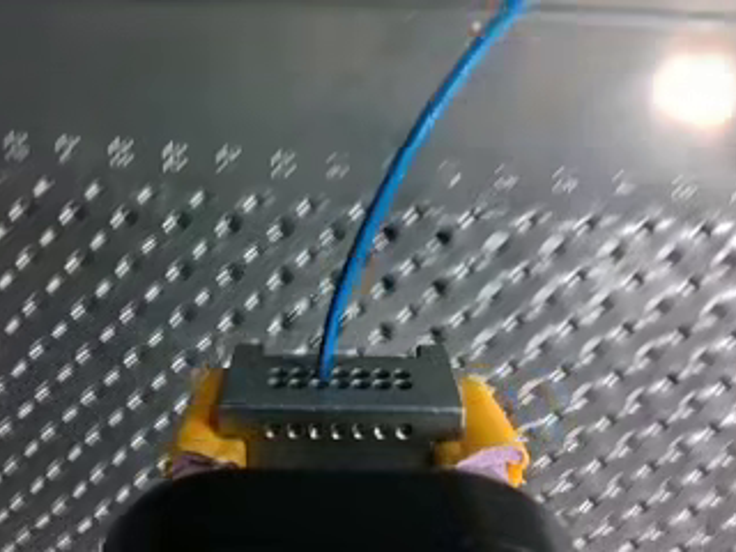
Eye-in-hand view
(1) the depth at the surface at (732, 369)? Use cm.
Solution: 26.9 centimetres.
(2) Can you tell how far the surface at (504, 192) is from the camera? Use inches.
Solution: 9.8 inches.
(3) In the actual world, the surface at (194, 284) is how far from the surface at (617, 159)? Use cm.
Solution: 16.1 centimetres.
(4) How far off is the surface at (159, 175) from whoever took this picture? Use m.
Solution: 0.253 metres.
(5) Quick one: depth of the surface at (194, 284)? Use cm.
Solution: 26.8 centimetres.
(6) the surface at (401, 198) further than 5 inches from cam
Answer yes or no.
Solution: Yes.
